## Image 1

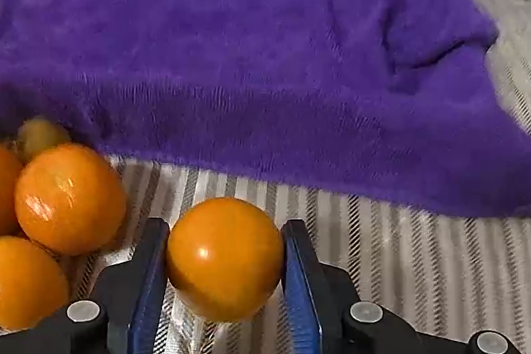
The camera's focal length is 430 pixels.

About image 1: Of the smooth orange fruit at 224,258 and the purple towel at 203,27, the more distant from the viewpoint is the purple towel.
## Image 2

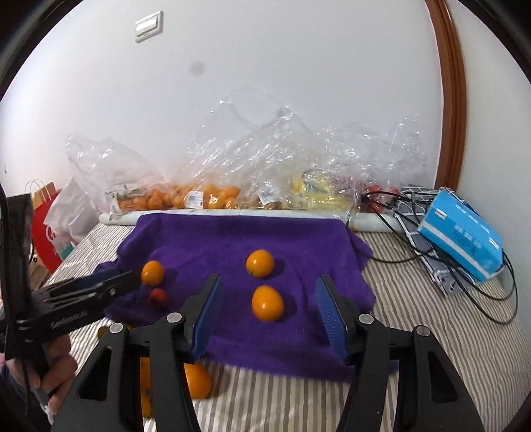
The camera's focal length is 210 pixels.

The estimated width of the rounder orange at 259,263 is 0.04 metres.
